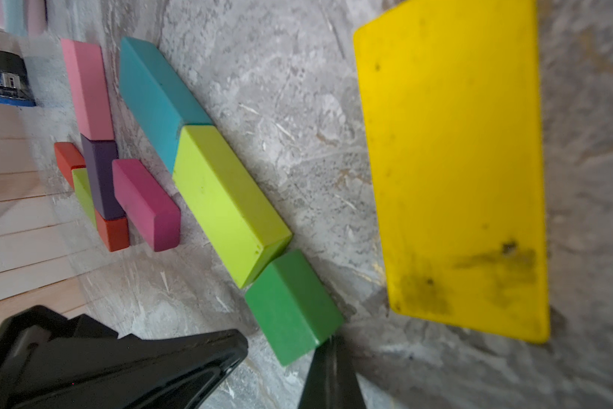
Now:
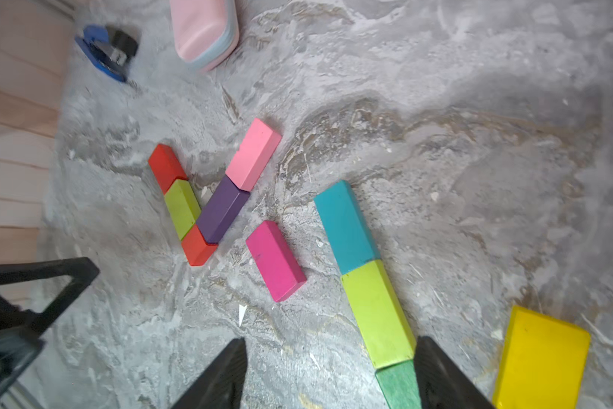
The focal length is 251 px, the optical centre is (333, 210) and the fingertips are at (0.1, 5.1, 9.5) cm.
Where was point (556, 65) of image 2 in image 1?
out of view
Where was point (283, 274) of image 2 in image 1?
[144, 210]
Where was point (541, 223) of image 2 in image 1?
out of view
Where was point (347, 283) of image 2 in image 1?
[178, 184]
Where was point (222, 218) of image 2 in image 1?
[98, 184]
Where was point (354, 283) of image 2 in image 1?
[181, 178]
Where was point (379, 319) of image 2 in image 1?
[217, 215]
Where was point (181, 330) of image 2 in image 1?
[147, 318]
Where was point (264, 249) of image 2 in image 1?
[124, 193]
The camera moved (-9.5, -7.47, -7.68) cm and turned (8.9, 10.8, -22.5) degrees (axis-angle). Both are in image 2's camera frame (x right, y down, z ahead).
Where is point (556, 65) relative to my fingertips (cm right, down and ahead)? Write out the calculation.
Same point in image 1: out of view, so can't triangulate
Depth ≈ 15.1 cm
Right of the camera ≈ 13.5 cm
Down from the camera ≈ -8.1 cm
Offset = (right, down, depth) − fingertips = (13.5, -8.1, 15.1) − (0.1, 5.1, 9.5) = (13.4, -13.2, 5.6) cm
Between the fingers? no
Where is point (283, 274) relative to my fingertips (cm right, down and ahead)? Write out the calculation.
Same point in image 1: (144, 210)
Lens distortion: small
With the camera's turn undone = (144, 210) rotated by (-8.9, -10.8, 22.5) degrees = (71, 156)
Disparity in x = 71 − 283 = -212 px
Pixels from centre = 71 − 333 = -262 px
Depth = (focal length × move right − pixels from centre × move ahead) / disparity = (251 × (-9.5) − (-262) × (-7.68)) / (-212) = (-2384.5 − 2012.16) / (-212) = -4396.66 / (-212) = 20.7 cm
Right of the camera ≈ -4.1 cm
Down from the camera ≈ 4.9 cm
Offset = (right, down, depth) − fingertips = (-4.1, 4.9, 20.7) − (0.1, 5.1, 9.5) = (-4.2, -0.2, 11.2) cm
Between the fingers? no
